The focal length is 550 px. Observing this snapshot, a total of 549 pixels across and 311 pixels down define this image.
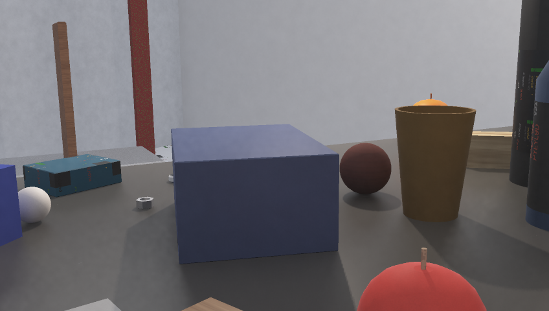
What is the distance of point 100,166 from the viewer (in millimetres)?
655

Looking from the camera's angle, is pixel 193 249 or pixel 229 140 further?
pixel 229 140

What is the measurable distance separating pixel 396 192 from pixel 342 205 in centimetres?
8.2

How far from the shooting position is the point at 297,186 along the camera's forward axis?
0.427 meters

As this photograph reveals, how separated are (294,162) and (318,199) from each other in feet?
0.117

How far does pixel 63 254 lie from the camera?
445mm

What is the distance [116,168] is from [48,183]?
3.25 inches

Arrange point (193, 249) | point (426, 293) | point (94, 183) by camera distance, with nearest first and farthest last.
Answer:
point (426, 293) → point (193, 249) → point (94, 183)

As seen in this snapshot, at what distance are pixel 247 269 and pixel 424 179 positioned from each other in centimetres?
19.4

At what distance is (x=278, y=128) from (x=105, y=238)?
0.199 metres

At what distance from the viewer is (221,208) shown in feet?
1.374

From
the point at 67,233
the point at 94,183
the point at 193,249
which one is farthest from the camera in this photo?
the point at 94,183

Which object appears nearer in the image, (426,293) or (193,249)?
(426,293)

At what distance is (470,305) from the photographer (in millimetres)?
247

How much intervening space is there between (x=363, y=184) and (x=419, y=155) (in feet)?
0.328

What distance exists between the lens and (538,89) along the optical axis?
48.4cm

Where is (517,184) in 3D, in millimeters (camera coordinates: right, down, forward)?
(284, 34, 646)

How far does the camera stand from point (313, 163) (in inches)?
16.78

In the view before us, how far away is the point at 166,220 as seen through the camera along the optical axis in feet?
1.735

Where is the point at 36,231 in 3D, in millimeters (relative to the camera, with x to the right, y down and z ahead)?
(-216, 69, 501)

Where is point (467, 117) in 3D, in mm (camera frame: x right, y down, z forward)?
(171, -34, 491)

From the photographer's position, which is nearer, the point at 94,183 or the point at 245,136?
the point at 245,136

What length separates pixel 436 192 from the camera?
0.505 m
